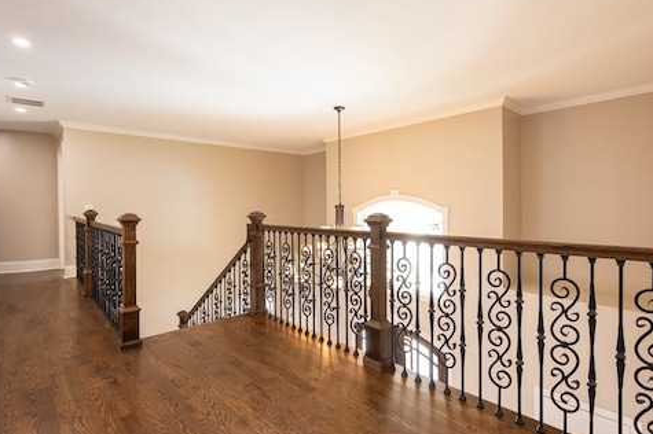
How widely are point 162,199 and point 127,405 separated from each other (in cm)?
527

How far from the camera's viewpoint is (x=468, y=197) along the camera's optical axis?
5023 mm

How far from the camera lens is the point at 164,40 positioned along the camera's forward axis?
3.11m

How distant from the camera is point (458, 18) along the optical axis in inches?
108

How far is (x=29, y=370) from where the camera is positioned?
2.77 meters

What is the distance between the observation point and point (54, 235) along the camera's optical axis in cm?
724

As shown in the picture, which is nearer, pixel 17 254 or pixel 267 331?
pixel 267 331

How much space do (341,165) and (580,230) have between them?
3.93m

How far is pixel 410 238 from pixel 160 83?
3.37 m

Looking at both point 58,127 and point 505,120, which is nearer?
point 505,120

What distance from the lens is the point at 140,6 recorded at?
258 cm

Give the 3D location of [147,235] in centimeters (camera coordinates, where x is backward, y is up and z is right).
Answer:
(-675, -33, -326)

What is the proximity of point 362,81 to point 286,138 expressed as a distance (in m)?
3.44

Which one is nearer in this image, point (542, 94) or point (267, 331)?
point (267, 331)

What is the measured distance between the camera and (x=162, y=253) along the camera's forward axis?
691cm

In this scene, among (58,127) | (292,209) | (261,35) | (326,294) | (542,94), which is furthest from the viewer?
(292,209)

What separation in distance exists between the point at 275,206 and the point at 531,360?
19.4 ft

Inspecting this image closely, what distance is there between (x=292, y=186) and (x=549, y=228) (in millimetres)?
5631

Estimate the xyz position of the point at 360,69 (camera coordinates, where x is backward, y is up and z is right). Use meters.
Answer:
(-3.73, 1.53, 0.36)

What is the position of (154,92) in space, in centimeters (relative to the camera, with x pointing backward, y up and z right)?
(-450, 153, -211)

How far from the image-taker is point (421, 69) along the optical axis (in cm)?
373

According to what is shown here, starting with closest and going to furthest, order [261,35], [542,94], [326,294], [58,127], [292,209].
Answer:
[261,35]
[326,294]
[542,94]
[58,127]
[292,209]

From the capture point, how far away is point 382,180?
20.2ft
